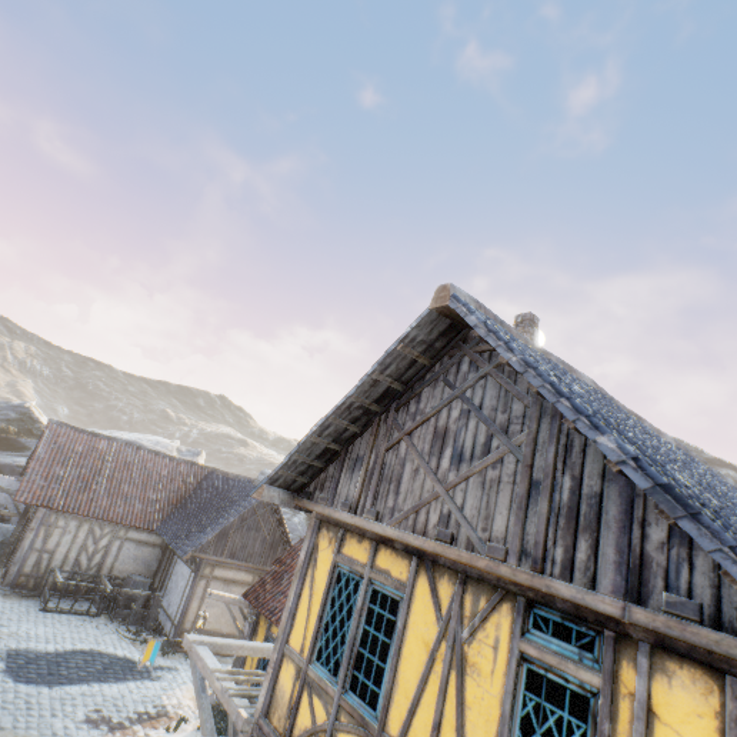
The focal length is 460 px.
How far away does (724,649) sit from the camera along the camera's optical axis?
10.4ft

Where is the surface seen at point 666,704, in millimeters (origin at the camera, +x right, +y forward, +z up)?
(2096, 3523, -2374)

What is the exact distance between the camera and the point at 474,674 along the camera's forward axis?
4645mm

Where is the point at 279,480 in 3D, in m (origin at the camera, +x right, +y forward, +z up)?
(-1.47, 7.49, -1.82)

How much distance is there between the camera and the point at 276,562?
564 inches

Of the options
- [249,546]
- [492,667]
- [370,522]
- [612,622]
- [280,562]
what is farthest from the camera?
[249,546]

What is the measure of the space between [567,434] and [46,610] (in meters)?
18.7

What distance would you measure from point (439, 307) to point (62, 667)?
14558mm

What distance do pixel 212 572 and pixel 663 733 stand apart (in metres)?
16.2

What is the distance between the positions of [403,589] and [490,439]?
6.92ft

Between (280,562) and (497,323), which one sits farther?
(280,562)

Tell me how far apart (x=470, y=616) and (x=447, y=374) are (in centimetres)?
273

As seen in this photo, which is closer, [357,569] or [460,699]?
[460,699]

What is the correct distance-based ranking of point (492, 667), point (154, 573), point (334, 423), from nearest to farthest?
point (492, 667) → point (334, 423) → point (154, 573)

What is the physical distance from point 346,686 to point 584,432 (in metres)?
4.42

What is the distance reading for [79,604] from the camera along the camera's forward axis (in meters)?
16.8

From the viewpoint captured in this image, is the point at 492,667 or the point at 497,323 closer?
the point at 492,667

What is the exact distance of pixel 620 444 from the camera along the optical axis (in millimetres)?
3502

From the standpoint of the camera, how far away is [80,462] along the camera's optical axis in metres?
19.3

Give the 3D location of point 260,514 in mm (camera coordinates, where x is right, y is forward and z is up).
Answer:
(-4297, 18196, -5767)

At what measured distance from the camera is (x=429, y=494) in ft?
18.2

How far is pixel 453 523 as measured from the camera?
17.0ft

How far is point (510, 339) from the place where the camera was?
5.20 m
